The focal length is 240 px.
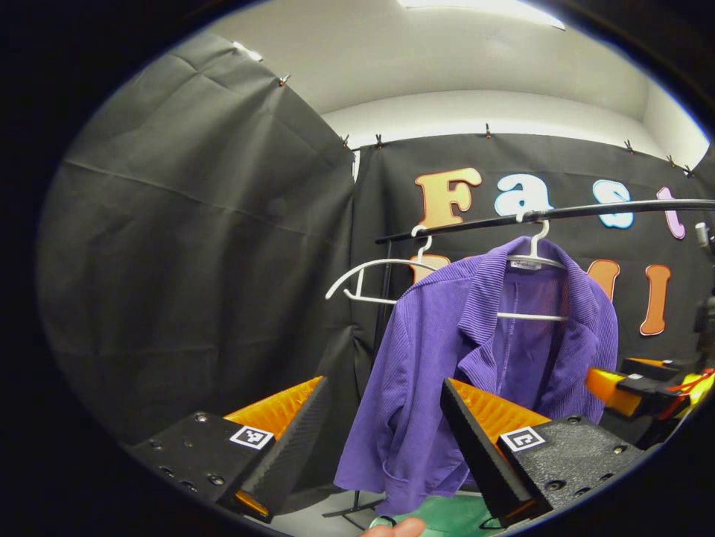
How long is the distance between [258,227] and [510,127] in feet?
4.300

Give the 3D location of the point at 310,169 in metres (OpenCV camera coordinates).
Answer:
(-0.197, -0.445, 0.868)

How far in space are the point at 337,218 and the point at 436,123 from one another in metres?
1.127

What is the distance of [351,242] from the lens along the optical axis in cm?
111.8

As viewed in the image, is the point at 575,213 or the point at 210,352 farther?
the point at 210,352

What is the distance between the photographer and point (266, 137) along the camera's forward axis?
620 millimetres

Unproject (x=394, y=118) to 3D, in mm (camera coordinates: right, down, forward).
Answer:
(242, -1351, 1519)

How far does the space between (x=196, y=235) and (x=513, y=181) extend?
3.491 feet

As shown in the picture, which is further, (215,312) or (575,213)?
(215,312)

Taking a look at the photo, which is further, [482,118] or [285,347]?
[482,118]

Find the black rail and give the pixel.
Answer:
[554,213]

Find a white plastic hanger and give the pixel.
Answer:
(536, 259)

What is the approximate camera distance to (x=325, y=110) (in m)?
1.845

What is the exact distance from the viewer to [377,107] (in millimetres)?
1669

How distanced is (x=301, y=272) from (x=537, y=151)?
1.169 metres

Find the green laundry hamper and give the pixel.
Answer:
[446, 516]

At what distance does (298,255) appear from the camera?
0.796m

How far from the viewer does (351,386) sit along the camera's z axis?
91.5 cm

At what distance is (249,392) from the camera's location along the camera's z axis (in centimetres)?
53.4

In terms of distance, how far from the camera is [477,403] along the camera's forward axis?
0.320 feet
